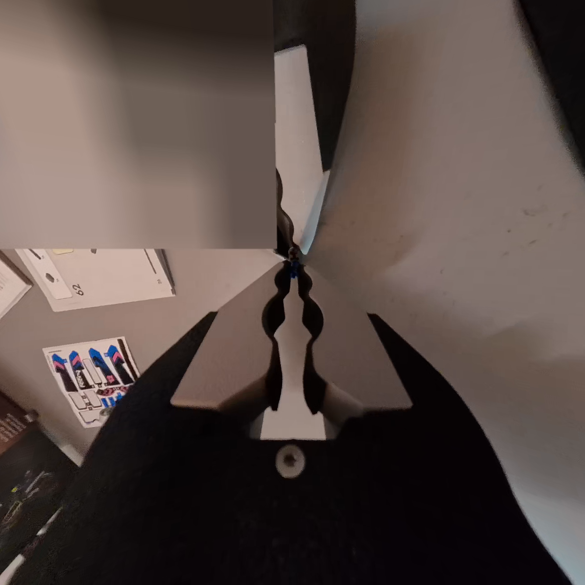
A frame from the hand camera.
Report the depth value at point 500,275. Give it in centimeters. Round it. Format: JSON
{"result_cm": 16}
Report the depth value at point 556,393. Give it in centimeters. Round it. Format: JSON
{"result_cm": 18}
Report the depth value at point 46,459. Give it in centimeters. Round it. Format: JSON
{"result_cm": 22}
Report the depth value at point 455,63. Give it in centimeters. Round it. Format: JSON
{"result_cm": 13}
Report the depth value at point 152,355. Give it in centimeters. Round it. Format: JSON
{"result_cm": 20}
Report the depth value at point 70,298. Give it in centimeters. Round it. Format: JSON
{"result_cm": 19}
